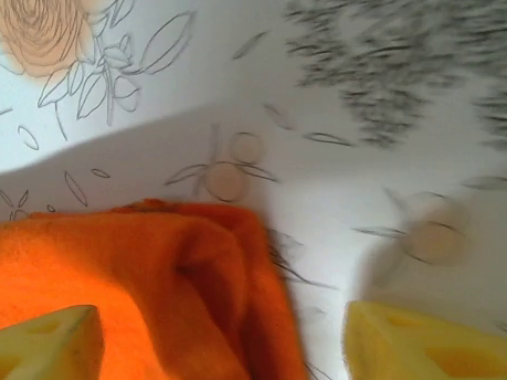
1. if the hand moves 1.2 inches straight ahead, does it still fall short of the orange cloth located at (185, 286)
Nope
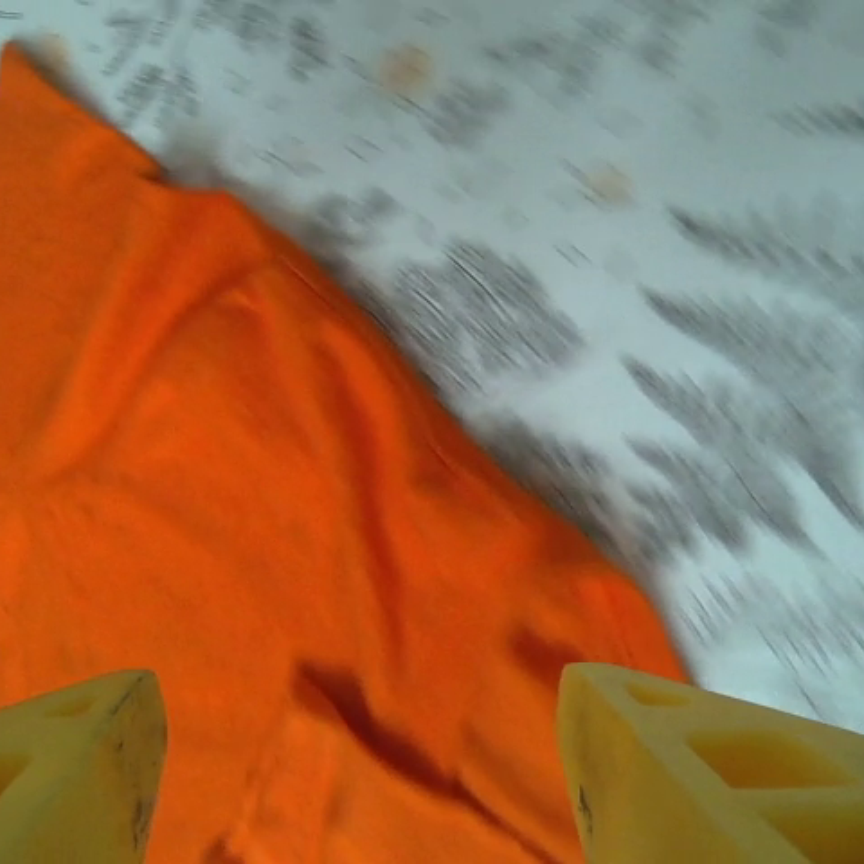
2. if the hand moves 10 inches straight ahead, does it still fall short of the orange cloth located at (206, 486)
Nope
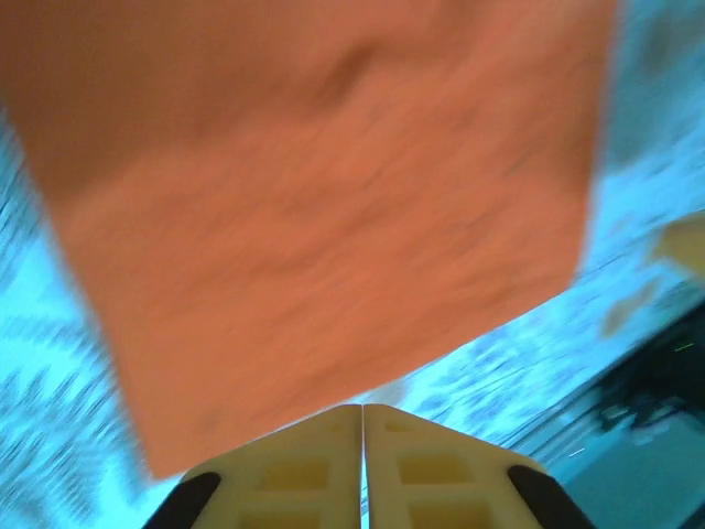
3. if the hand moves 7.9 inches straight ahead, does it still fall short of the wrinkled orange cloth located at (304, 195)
Nope
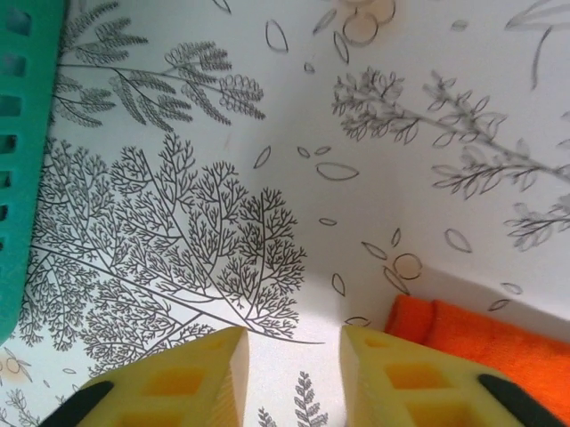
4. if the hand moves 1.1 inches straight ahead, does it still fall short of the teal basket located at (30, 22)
Yep
